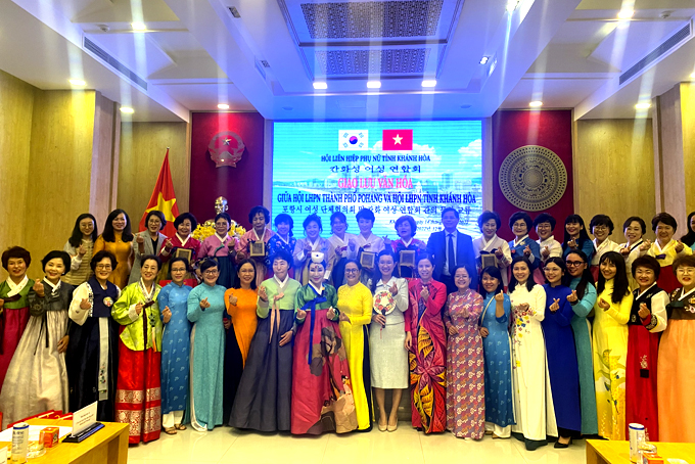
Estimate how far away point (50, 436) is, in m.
2.16
